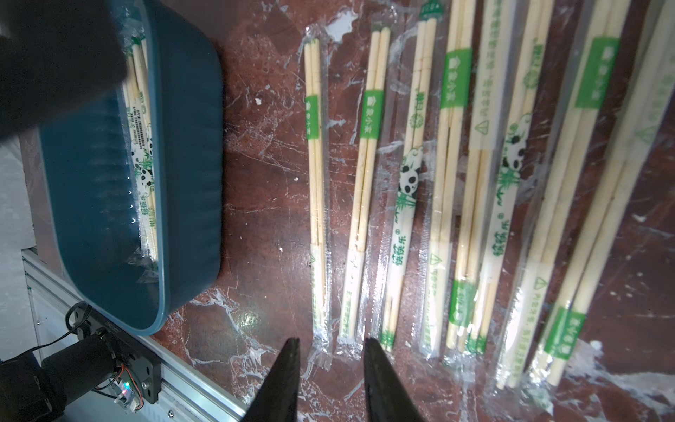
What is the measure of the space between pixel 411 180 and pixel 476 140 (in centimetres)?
3.8

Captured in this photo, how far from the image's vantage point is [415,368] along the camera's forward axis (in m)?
0.169

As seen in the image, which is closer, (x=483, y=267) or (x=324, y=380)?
(x=483, y=267)

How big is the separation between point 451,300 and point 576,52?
5.24 inches

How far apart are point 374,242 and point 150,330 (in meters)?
0.181

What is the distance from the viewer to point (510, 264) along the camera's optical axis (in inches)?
5.37

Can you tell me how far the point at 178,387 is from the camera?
0.991 ft

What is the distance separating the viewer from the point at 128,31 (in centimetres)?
21.1

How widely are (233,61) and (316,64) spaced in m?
0.078

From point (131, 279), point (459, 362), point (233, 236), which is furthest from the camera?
point (131, 279)

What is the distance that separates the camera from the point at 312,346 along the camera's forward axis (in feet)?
0.672

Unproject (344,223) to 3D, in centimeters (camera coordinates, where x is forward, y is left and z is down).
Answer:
(17.4, -1.0, 0.8)

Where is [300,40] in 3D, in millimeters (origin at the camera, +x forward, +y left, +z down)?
(165, 21, -111)

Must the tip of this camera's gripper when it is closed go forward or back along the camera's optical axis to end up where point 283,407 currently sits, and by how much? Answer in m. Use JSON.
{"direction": "back", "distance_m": 0.031}

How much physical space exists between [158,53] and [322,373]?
9.58 inches

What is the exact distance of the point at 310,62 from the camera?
0.526ft

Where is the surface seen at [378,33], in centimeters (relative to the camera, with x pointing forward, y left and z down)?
(14.1, -2.9, -9.9)

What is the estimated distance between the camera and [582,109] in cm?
11.0

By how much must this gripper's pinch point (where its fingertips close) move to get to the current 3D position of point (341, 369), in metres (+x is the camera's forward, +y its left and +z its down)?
(0.100, -0.008, 0.071)

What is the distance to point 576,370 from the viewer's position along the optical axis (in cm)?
13.2

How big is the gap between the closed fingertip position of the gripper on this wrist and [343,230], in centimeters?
8.9

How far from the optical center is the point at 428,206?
0.483 feet

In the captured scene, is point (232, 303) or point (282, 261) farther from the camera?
point (232, 303)

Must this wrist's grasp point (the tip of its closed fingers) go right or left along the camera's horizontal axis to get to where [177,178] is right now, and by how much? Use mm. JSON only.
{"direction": "left", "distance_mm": 106}

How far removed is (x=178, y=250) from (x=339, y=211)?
0.121 m

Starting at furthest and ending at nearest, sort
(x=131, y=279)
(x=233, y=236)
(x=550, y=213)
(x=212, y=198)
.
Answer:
(x=131, y=279)
(x=233, y=236)
(x=212, y=198)
(x=550, y=213)

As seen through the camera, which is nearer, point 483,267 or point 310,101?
point 483,267
